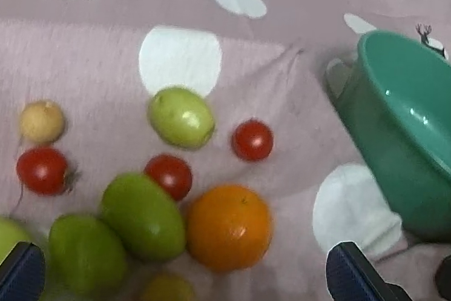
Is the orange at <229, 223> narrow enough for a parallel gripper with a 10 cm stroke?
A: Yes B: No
A
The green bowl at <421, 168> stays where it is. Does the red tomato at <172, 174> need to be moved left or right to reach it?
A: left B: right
B
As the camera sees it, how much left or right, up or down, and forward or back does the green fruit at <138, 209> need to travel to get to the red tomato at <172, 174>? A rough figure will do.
right 2 cm, then up 1 cm, then forward 3 cm
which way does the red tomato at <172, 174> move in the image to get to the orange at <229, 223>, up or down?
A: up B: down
B
